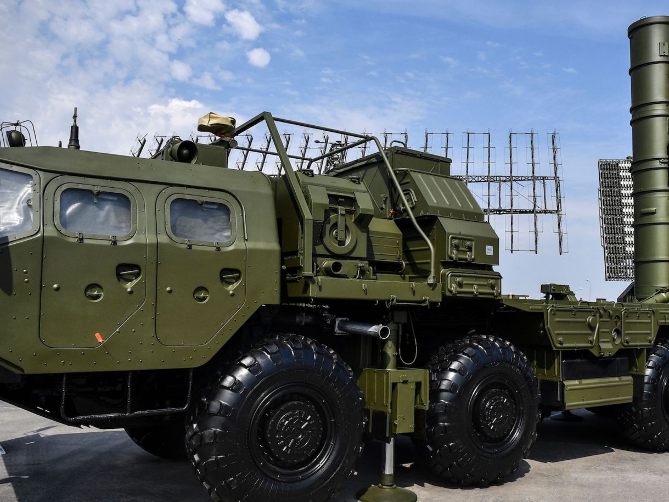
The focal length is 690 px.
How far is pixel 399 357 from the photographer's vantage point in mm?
6588

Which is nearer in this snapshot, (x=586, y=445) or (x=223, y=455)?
(x=223, y=455)

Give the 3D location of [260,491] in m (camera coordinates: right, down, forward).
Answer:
(-0.52, 1.73, 5.06)

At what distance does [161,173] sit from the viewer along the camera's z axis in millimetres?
5436

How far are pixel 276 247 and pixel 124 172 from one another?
128 centimetres

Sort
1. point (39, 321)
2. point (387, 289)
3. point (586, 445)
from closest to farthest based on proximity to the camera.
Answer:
point (39, 321)
point (387, 289)
point (586, 445)

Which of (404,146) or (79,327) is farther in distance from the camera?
(404,146)

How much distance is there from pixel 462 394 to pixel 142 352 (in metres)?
2.84

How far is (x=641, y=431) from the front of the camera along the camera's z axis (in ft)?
26.4

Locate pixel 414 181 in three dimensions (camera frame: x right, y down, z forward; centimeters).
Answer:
(80, -69, 691)

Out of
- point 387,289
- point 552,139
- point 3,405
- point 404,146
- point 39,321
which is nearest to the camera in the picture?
point 39,321

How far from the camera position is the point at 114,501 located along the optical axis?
5913 millimetres

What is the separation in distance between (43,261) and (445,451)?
144 inches

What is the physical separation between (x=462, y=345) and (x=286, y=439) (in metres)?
2.09

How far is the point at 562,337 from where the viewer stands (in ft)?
24.0

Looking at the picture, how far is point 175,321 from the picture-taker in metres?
5.19

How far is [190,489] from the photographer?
629 centimetres

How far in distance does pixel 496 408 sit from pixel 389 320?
1.36 metres

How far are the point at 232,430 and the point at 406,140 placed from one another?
4893 mm

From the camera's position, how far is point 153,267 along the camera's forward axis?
203 inches

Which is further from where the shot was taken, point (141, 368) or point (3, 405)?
point (3, 405)

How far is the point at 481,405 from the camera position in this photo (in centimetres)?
642

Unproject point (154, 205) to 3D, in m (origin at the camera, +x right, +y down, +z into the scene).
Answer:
(-1.33, -0.34, 5.29)
